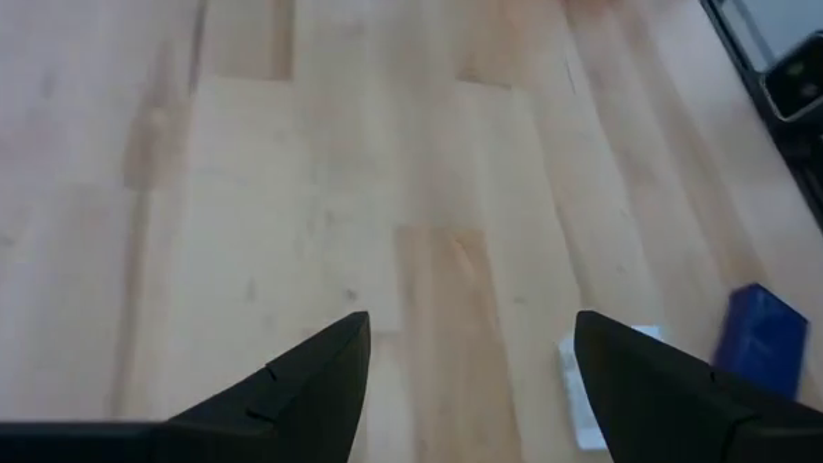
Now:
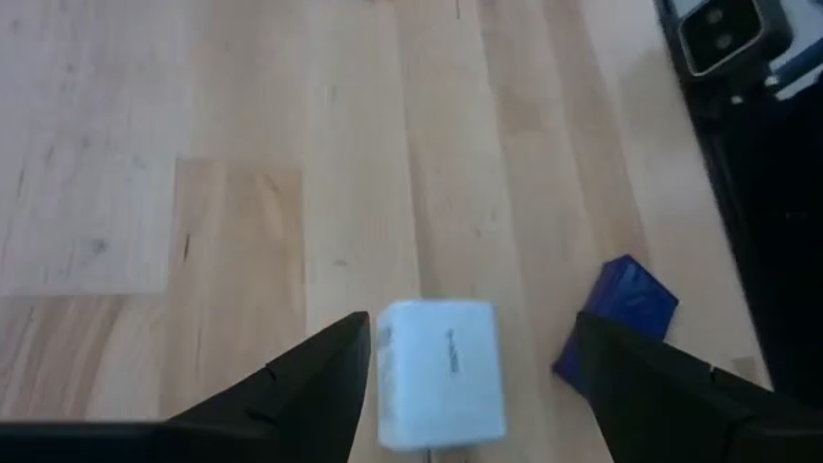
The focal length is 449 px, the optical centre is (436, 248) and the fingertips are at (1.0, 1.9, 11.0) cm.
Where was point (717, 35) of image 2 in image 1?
[801, 84]
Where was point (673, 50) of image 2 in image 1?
[755, 98]
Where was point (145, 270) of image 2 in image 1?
[384, 314]
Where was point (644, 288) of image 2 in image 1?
[775, 311]
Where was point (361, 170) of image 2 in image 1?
[523, 225]
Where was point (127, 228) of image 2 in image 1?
[367, 281]
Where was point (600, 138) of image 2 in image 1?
[707, 183]
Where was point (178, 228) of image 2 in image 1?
[403, 280]
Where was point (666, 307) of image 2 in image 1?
[797, 327]
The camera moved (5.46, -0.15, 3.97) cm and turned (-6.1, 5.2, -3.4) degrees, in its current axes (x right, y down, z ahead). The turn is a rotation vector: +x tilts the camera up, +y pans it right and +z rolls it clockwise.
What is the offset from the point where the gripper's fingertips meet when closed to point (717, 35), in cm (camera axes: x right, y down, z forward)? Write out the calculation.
In image 1: (801, 84)
Lens distortion: small
Without the rotation = (801, 84) rotated by (6.1, -5.2, 3.4) degrees = (761, 62)
Disparity in x = 761 - 717 = 44 px
Pixels from centre = 761 - 436 = 325 px
Depth = (focal length × move right - pixels from centre × move ahead) / disparity = (449 × 5.46 - 325 × 3.97) / 44 = (2451.54 - 1290.25) / 44 = 1161.29 / 44 = 26.4 cm
Right of the camera ≈ 16.8 cm
Down from the camera ≈ -12.8 cm
Offset = (right, down, depth) - fingertips = (16.8, -12.8, 26.4) - (1.0, 1.9, 11.0) = (15.8, -14.7, 15.4) cm
Between the fingers? no
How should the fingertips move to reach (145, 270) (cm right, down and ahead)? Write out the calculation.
In image 1: (384, 314)
Lens distortion: small
Without the rotation = (384, 314) rotated by (6.1, -5.2, 3.4) degrees = (340, 262)
Disparity in x = 340 - 145 = 195 px
Pixels from centre = 340 - 436 = -96 px
Depth = (focal length × move right - pixels from centre × move ahead) / disparity = (449 × 5.46 - (-96) × 3.97) / 195 = (2451.54 - (-381.12)) / 195 = 2832.66 / 195 = 14.5 cm
Right of the camera = (x - centre x) × depth / focal length = (145 - 436) × 14.5 / 449 = -9.4 cm
Down from the camera = (y - centre y) × depth / focal length = (270 - 248) × 14.5 / 449 = 0.7 cm
Offset = (right, down, depth) - fingertips = (-9.4, 0.7, 14.5) - (1.0, 1.9, 11.0) = (-10.4, -1.2, 3.5) cm
Between the fingers? no
